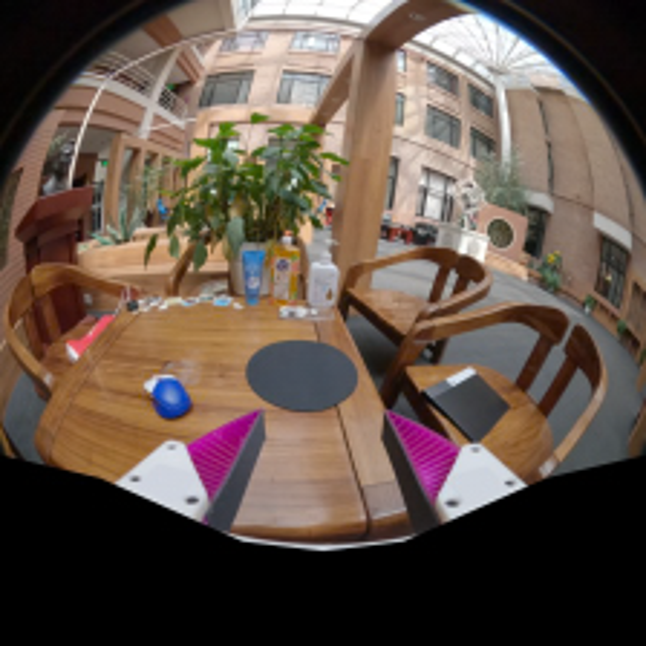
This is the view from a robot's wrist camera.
Given the table seen at (x=289, y=477) and the potted plant seen at (x=255, y=197), the farther one from the lens is the potted plant.
The distance from the potted plant seen at (x=255, y=197) to the table seen at (x=289, y=477) is 113.2 centimeters.
Looking through the camera, point (x=321, y=111) is about 287.1 centimeters away.
From the look of it, point (x=142, y=174) is 388.4 centimeters from the camera.
